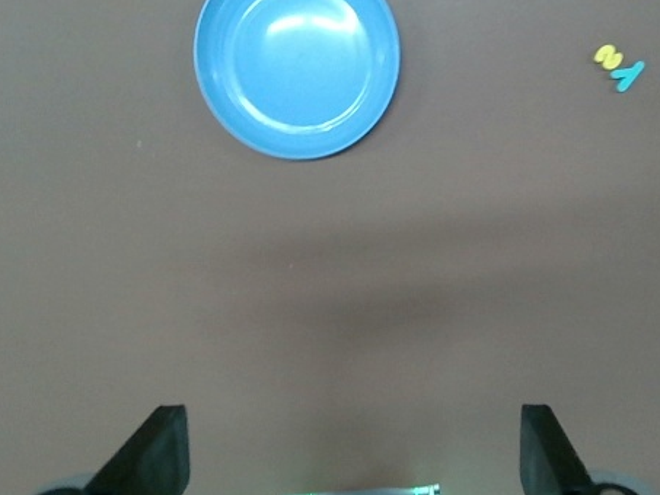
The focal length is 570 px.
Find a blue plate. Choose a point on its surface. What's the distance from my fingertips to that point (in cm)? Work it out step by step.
Where the fingertips would meet: pixel (356, 417), depth ~ 16.4 cm
Blue plate: pixel (295, 44), depth ~ 55.7 cm
Ahead = object depth - fingertip depth = 55.7 - 16.4 = 39.3 cm
Right of the fingertips ~ -8.5 cm
Down from the fingertips ~ -22.0 cm
Straight-line distance = sqrt(ahead**2 + right**2 + down**2) = sqrt(39.3**2 + (-8.5)**2 + (-22.0)**2) = 45.8 cm
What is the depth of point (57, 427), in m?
0.66
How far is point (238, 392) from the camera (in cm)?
65.0
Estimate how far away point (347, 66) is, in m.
0.56
